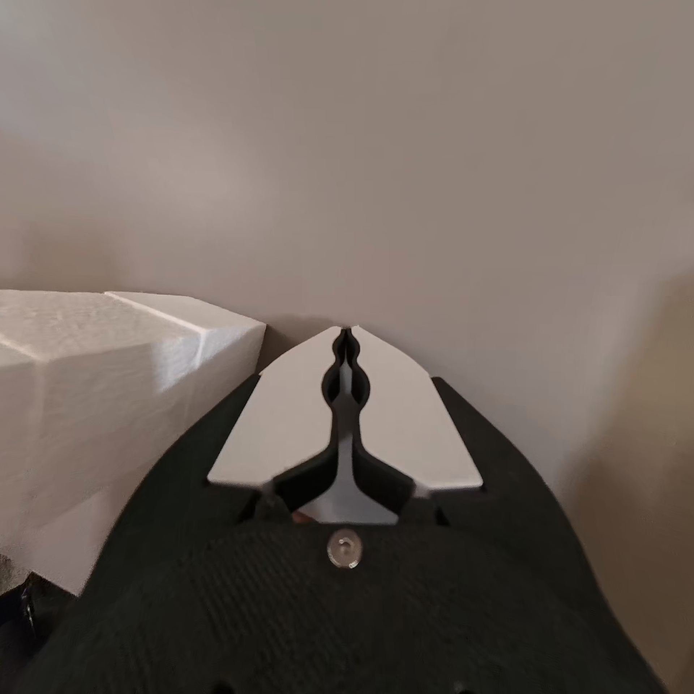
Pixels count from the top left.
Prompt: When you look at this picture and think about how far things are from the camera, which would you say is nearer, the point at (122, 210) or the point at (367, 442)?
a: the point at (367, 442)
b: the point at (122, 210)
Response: a

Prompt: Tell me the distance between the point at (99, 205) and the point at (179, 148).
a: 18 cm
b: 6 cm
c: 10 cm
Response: b

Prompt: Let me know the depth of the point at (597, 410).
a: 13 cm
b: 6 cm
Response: a

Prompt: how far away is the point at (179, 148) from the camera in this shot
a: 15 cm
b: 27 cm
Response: a

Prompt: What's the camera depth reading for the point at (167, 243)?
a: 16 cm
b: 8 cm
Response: a

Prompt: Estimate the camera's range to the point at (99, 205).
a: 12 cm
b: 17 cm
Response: b

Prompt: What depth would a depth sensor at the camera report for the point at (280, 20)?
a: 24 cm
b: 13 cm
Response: b

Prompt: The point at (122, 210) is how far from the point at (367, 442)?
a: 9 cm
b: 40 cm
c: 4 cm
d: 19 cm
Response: d

